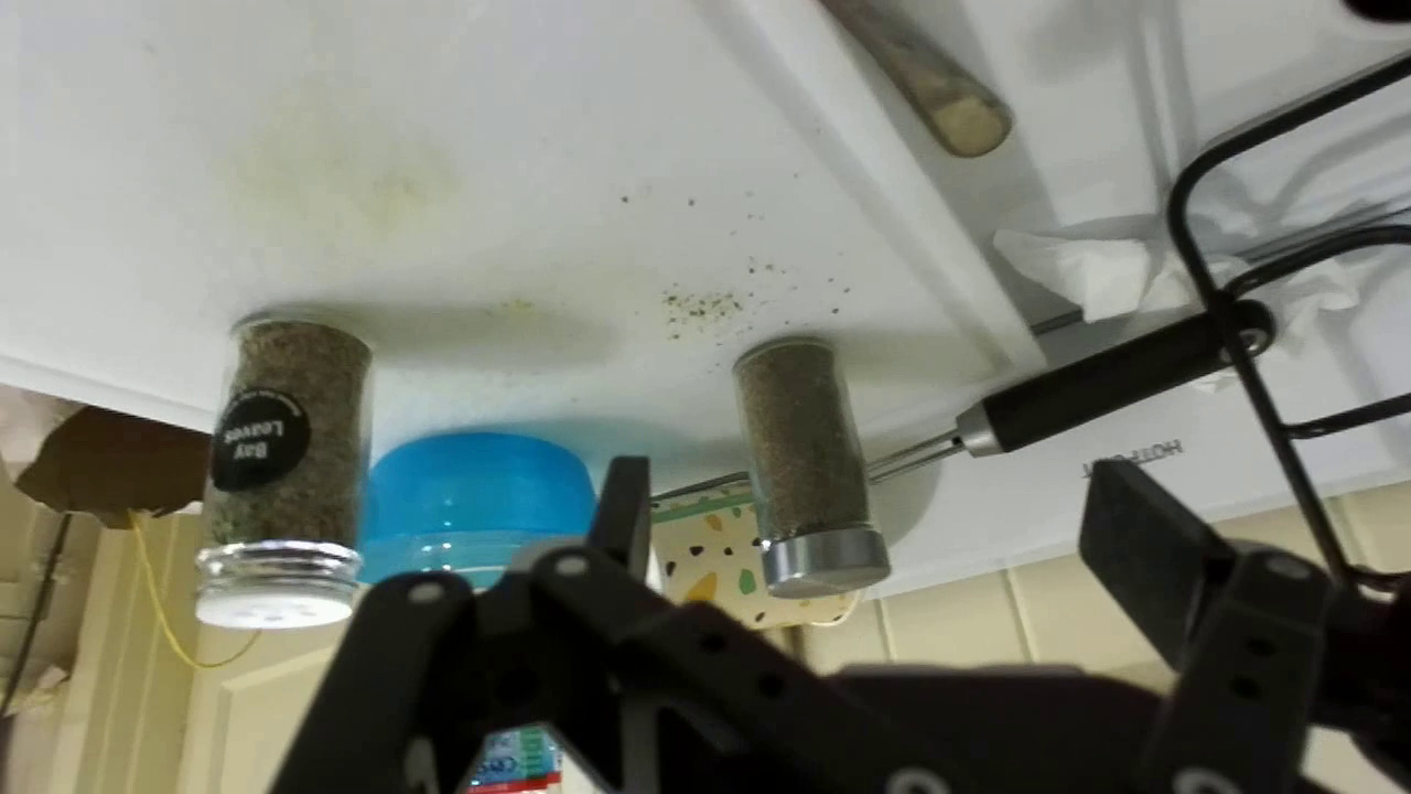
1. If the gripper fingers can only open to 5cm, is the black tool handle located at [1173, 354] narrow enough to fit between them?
Yes.
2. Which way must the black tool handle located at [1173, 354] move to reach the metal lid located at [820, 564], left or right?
left
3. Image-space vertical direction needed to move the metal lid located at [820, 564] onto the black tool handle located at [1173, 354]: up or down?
up
